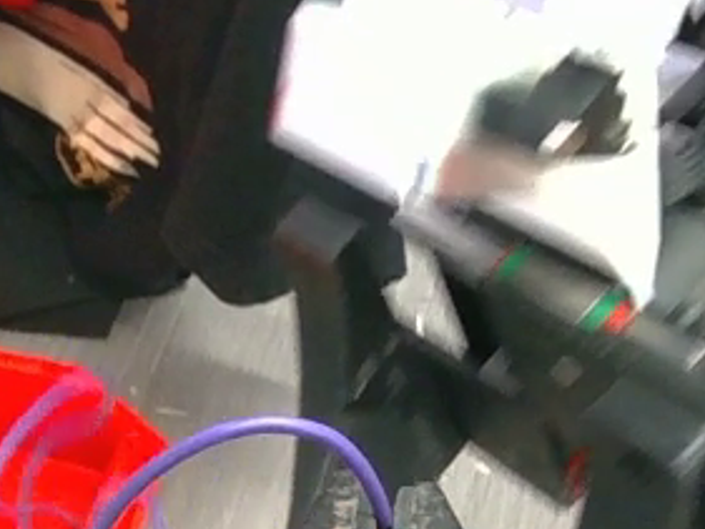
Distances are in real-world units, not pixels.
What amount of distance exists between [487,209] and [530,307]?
0.023 meters

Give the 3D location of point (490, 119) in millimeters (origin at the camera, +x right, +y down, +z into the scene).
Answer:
(22, -23, 172)

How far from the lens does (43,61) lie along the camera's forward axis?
0.656 metres

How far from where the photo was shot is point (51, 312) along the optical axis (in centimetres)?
59.7

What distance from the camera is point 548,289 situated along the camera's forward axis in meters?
0.211

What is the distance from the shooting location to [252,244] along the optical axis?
0.430 metres

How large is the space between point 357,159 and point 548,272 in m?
0.048

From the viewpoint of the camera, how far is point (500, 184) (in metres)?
0.185

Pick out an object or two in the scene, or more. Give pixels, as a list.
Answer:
- purple cable (219,434)

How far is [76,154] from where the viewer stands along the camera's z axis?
63.3 centimetres

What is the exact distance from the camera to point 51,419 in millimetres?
525

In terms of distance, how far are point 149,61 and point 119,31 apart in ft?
0.188

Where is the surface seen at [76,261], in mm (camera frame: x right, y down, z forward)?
(-151, 0, 603)

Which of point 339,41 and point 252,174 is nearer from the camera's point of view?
point 339,41

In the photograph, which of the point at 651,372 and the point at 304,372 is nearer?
the point at 651,372

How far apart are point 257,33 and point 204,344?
0.266 m

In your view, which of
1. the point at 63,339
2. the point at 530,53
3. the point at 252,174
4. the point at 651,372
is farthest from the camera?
the point at 63,339

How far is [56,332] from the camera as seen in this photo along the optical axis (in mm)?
604
